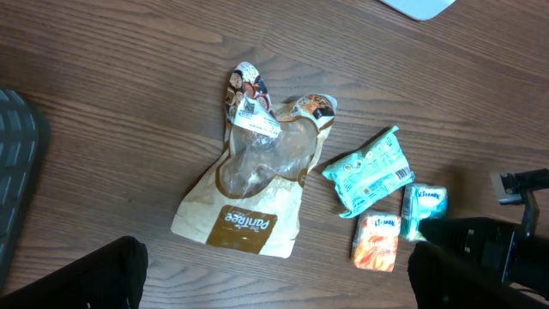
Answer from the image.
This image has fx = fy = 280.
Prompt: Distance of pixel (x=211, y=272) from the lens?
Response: About 35.3 centimetres

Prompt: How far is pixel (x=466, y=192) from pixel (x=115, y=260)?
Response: About 46.6 centimetres

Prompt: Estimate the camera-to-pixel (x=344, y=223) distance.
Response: About 37.9 centimetres

